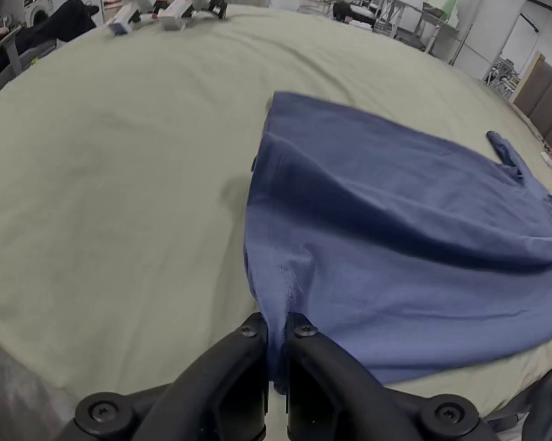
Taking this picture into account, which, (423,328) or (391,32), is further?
(391,32)

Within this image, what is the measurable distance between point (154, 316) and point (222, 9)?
30.91 inches

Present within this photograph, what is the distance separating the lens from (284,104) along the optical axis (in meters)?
0.250

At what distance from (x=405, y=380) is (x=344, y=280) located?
0.295 ft

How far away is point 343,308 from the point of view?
14.3cm

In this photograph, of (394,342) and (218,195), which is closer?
(394,342)

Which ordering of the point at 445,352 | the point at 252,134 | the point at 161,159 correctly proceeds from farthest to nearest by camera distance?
the point at 252,134 → the point at 161,159 → the point at 445,352

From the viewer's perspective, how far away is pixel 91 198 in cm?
16.1

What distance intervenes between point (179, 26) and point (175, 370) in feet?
2.252

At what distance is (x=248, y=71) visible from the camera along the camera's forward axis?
1.016 ft

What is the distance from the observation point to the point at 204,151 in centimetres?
20.4

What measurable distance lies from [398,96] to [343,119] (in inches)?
7.89

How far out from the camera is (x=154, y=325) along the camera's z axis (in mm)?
123

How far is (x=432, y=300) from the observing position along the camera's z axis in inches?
5.98

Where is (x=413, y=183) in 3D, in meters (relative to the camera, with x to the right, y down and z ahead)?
(0.139, -0.037, 0.214)

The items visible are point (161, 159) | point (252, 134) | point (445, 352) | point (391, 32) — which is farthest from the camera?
point (391, 32)

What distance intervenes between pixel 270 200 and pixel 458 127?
0.412 m

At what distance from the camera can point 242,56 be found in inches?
13.60

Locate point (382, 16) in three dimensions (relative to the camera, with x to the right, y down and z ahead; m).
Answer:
(1.904, -3.634, 2.938)

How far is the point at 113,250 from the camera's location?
0.143 metres

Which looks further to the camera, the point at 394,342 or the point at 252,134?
the point at 252,134

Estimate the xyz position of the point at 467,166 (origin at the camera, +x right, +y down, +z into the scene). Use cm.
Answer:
(25.7, -7.1, 24.7)

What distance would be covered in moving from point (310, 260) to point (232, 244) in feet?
0.173
